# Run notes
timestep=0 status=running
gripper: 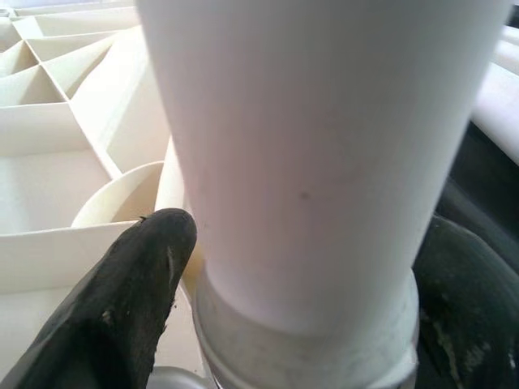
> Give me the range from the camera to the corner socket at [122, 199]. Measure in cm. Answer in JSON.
{"estimate_cm": 15}
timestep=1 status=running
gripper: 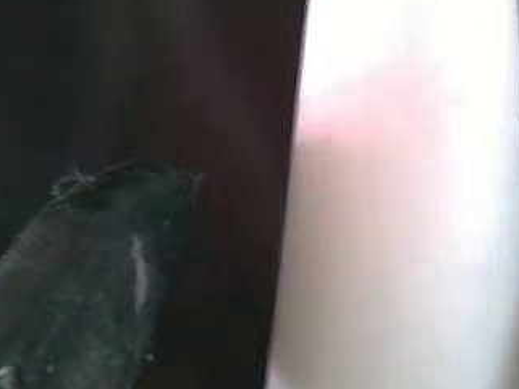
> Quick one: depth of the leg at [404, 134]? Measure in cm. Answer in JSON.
{"estimate_cm": 10}
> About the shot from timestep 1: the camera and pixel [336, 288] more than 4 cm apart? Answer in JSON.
{"estimate": true}
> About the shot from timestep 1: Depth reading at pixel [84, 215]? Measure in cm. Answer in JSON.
{"estimate_cm": 8}
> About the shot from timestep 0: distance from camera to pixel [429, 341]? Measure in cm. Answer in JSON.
{"estimate_cm": 6}
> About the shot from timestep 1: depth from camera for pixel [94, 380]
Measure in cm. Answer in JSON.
{"estimate_cm": 7}
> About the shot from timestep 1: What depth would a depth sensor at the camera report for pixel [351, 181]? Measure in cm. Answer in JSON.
{"estimate_cm": 10}
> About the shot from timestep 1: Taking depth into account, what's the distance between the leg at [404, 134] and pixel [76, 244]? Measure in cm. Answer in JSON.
{"estimate_cm": 5}
